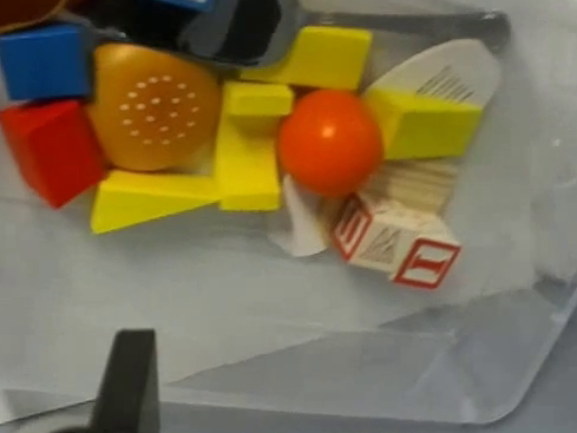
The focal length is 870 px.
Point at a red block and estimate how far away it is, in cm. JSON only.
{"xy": [46, 128], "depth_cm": 38.6}
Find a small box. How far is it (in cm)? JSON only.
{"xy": [41, 53], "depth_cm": 37.8}
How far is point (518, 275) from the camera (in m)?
0.528
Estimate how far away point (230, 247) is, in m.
0.481
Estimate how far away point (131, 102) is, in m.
0.400
